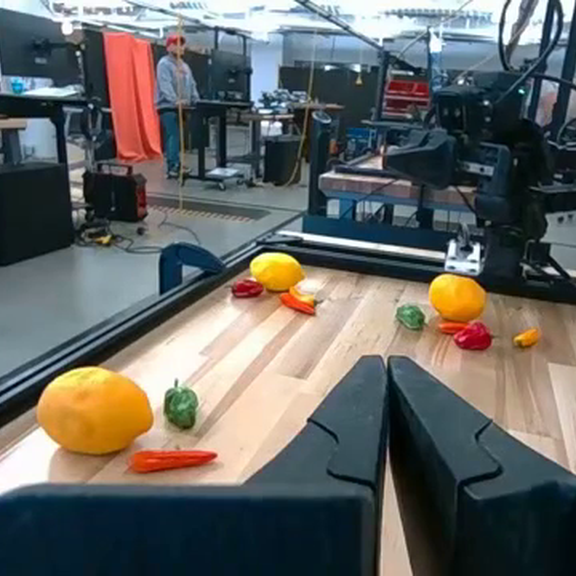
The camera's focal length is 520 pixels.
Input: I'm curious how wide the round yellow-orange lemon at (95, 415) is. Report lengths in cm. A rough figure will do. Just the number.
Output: 7
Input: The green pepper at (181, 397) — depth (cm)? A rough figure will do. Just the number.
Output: 40
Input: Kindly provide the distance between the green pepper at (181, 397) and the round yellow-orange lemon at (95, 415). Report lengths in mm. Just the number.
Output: 70
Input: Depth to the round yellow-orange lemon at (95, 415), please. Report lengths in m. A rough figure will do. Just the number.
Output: 0.34
